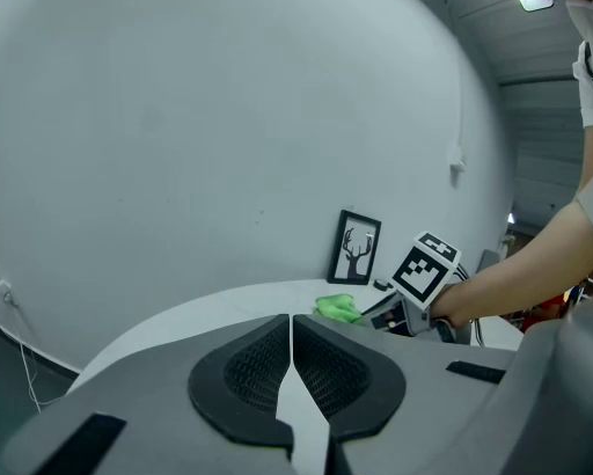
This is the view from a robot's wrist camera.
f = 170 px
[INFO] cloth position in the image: (338, 307)
